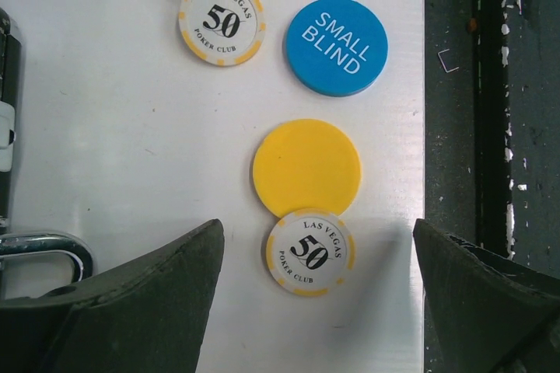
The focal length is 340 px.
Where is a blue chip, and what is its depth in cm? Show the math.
Location: (336, 43)
Edge pixels: (285, 48), (387, 48)
Span in the image = 387 - 285 = 102 px
True span ≈ 5.0 cm
Depth = focal length * true span / span in the image = 340 * 5.0 / 102 = 16.7 cm
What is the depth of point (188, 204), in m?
0.154
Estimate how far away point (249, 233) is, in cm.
15.5
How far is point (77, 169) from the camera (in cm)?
15.3
